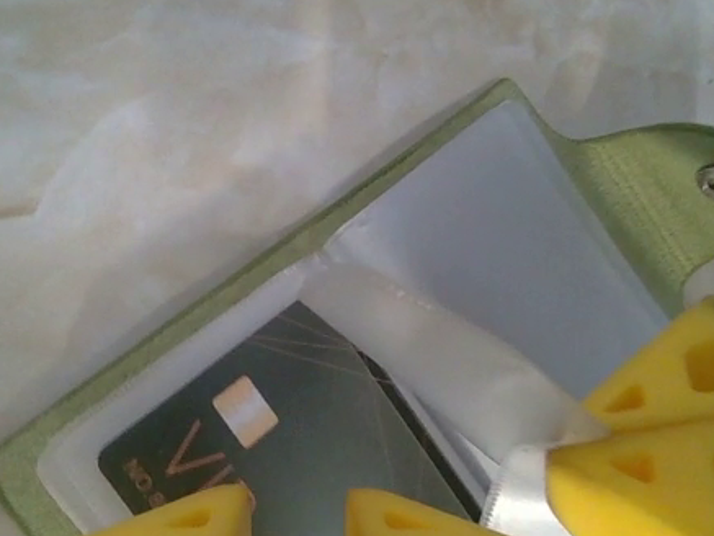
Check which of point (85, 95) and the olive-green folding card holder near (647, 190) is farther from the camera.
The olive-green folding card holder near (647, 190).
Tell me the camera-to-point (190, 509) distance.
8.0 centimetres.
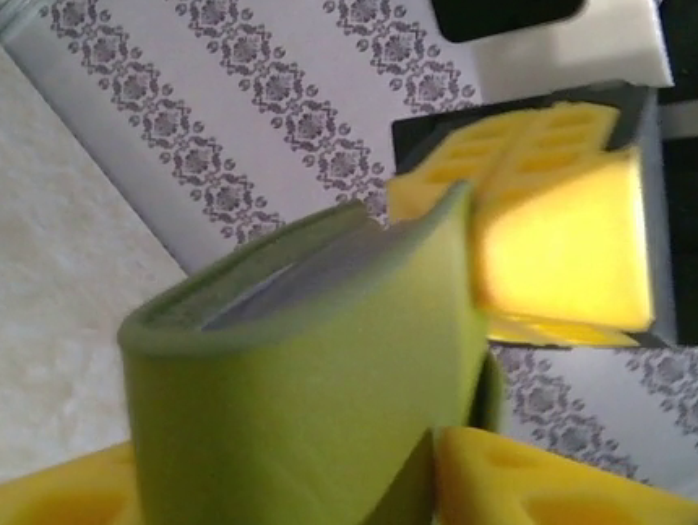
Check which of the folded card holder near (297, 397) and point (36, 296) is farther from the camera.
Point (36, 296).
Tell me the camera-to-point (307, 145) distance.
74.2 centimetres.
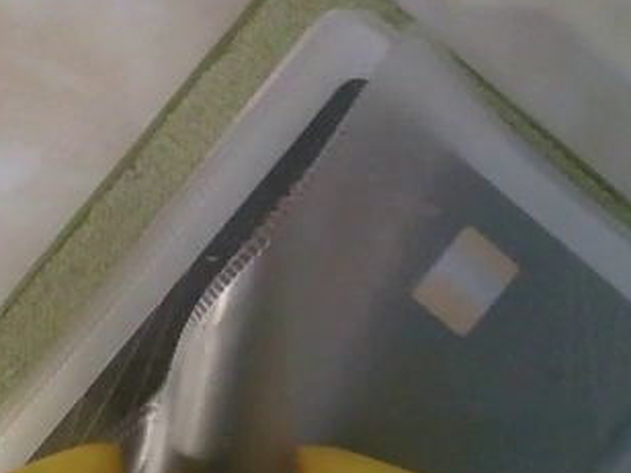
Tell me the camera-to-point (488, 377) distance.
10.3 centimetres.
